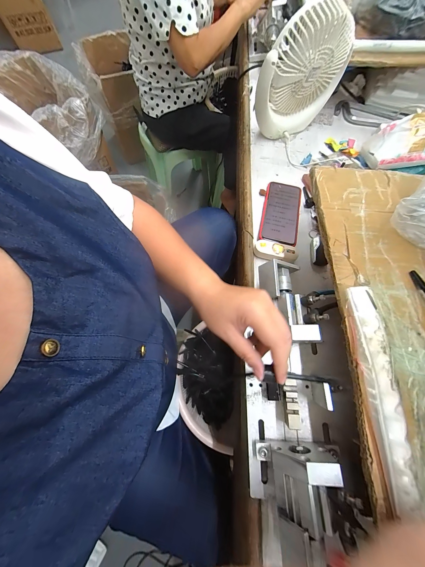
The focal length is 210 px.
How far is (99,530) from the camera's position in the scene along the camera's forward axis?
0.149 m

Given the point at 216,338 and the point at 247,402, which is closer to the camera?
the point at 247,402

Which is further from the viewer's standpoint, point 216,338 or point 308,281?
point 216,338

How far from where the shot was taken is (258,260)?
1.419 feet

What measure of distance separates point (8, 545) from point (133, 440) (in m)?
0.088

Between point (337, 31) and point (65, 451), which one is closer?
point (65, 451)

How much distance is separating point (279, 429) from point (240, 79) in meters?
0.885

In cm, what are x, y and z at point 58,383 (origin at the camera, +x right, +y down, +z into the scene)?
(-12.4, 8.0, 16.9)

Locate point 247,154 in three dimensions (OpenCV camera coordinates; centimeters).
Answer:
(8.6, -31.6, 52.0)

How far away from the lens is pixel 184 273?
290 mm

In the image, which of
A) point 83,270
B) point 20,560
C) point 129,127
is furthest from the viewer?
point 129,127

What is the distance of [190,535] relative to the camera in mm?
374

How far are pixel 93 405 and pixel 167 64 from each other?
0.913 m

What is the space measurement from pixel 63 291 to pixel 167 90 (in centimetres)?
83.0

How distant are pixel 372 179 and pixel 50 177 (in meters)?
0.439

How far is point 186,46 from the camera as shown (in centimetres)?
54.7

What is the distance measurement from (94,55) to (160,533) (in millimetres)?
1863

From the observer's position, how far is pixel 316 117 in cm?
57.4

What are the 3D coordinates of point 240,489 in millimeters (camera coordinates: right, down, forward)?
(55, 404, 414)

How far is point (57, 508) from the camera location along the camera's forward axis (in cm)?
14.6

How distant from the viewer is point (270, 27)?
59.0 centimetres

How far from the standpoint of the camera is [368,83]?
608mm

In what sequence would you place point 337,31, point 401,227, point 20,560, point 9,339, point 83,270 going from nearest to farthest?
1. point 20,560
2. point 9,339
3. point 83,270
4. point 401,227
5. point 337,31
